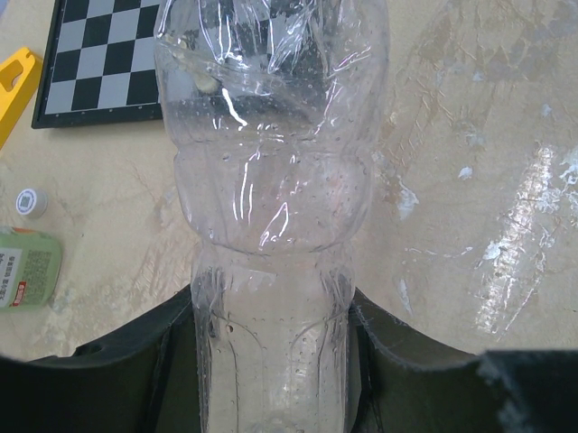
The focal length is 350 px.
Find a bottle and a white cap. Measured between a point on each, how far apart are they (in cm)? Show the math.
Bottle: at (31, 254), depth ≈ 32.3 cm
White cap: at (32, 200), depth ≈ 36.7 cm
Difference in the image plane ≈ 6.1 cm
Depth difference = 36.7 − 32.3 = 4.4 cm
Distance = √(difference in the image plane² + depth difference²) = √(6.1² + 4.4²) = 7.5 cm
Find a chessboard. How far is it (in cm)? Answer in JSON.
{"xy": [99, 78], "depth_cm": 35.5}
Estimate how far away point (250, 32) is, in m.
0.081
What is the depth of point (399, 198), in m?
0.270
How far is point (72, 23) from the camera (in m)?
0.381
